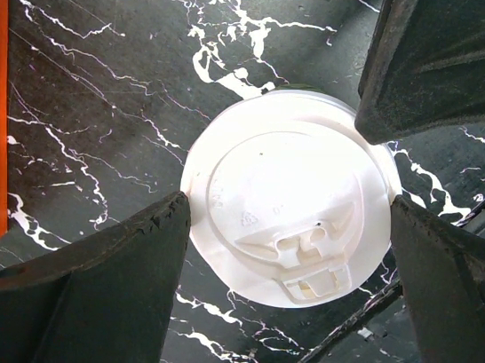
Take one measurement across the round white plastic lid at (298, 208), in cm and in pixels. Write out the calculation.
True size ~ 8.5 cm
Endpoints: (216, 119), (365, 279)
Size in pixels = sqrt((365 - 216)**2 + (279 - 119)**2) = 219 px
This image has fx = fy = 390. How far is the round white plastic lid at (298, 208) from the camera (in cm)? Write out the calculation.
Depth = focal length * true size / size in pixels = 390 * 8.5 / 219 = 15.1 cm
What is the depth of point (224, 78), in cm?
24.6
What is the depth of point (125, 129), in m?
0.259
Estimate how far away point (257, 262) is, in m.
0.153
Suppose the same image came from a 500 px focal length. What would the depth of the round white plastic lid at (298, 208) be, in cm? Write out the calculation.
Depth = focal length * true size / size in pixels = 500 * 8.5 / 219 = 19.4 cm
